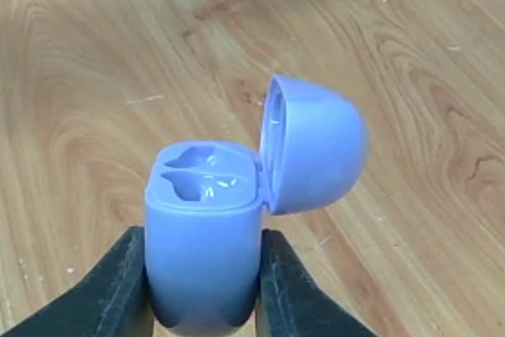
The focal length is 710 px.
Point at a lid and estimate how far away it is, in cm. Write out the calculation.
Position in the image: (312, 142)
Opposite edges: (305, 209), (321, 87)
Size in pixels = √((321 − 305)² + (209 − 87)²) = 123 px
Actual size ≈ 2.2 cm
Depth = focal length × actual size ÷ size in pixels = 710 × 2.2 ÷ 123 = 12.7 cm
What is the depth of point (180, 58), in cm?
45.1
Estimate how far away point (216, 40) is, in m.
0.463
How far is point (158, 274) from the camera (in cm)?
12.1
